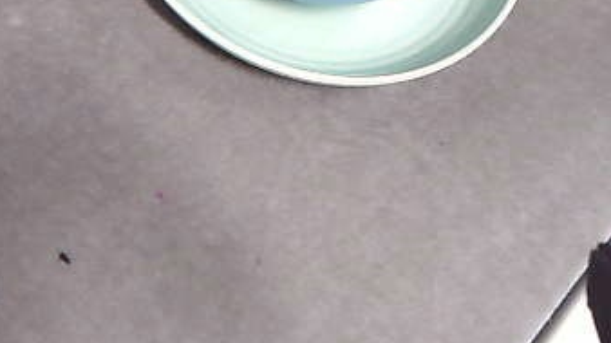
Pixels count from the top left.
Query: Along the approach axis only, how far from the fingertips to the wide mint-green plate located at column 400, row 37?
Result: 10.4 inches.
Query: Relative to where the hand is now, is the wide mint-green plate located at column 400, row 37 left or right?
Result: Right.
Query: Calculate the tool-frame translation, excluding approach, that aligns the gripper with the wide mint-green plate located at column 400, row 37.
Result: Right: 2.0 inches, down: 1.9 inches.
